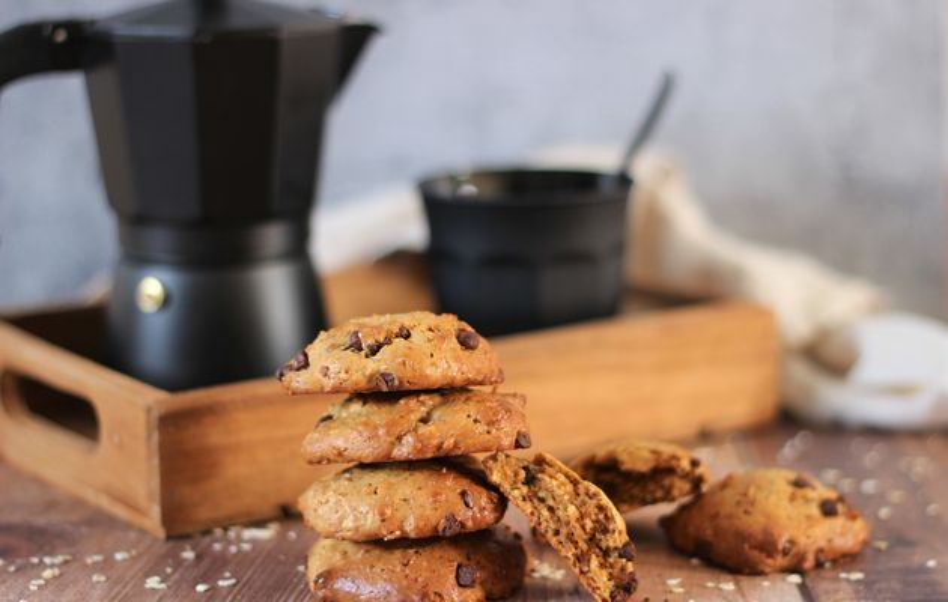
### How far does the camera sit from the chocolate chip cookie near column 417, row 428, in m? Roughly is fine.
0.70

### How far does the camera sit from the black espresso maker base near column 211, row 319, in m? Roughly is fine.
0.82

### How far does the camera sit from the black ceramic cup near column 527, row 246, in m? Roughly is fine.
0.89

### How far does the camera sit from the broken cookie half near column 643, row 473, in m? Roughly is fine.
0.76

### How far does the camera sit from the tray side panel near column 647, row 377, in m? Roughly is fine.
0.90

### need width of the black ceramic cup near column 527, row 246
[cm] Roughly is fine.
8

